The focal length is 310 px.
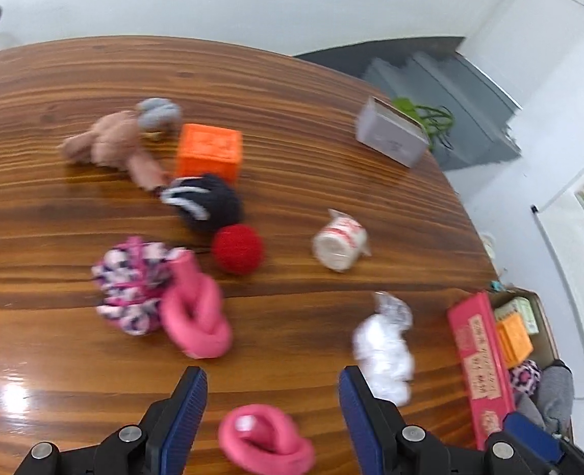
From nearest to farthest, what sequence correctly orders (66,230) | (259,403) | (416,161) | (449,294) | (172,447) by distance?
(172,447) < (259,403) < (66,230) < (449,294) < (416,161)

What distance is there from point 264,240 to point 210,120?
0.649 feet

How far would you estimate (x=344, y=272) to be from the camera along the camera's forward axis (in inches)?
12.02

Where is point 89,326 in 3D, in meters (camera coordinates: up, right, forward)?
(-0.059, -0.147, 0.186)

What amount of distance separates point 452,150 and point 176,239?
1.323 m

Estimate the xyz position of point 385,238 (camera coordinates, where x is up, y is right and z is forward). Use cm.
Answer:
(0.1, 11.2, 36.5)

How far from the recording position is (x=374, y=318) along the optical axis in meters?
0.240

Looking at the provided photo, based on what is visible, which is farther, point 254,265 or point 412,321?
point 412,321

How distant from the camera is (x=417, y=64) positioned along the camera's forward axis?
64.64 inches

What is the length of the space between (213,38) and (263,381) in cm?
187.1

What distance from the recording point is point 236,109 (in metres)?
0.419

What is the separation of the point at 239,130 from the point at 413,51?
6.152 feet

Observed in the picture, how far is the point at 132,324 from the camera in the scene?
0.588 ft

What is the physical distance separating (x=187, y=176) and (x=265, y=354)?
0.165m

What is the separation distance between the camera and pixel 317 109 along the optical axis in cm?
50.7

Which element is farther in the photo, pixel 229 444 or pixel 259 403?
pixel 259 403

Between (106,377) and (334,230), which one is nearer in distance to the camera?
(106,377)

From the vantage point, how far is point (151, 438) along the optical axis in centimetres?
6.0

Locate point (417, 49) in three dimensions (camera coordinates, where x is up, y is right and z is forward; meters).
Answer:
(1.238, 0.806, 1.646)

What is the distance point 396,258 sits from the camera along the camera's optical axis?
35.0 cm

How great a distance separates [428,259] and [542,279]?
3.497 ft

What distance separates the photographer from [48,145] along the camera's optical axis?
0.271 metres

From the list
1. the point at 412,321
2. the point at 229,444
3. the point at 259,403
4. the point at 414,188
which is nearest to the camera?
the point at 229,444
